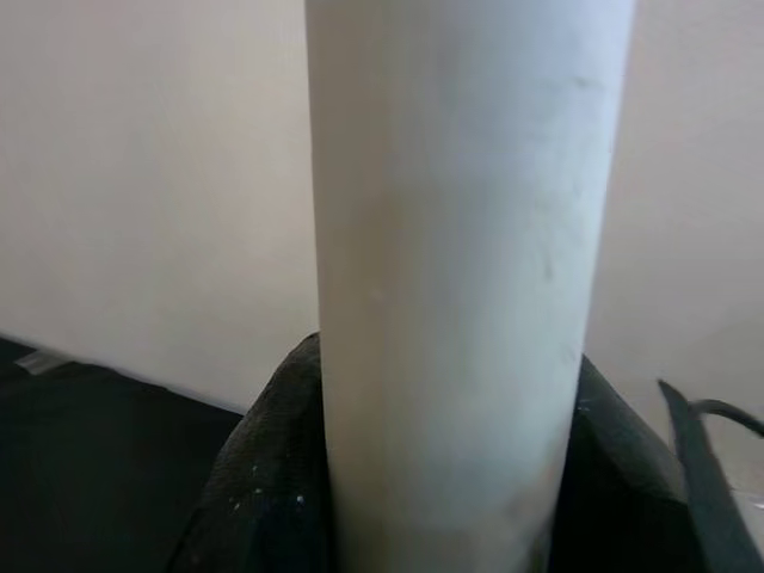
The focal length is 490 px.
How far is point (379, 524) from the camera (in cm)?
6.2
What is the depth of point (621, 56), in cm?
5.6
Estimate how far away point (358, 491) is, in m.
0.06
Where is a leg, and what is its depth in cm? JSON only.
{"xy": [467, 276], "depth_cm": 5.3}
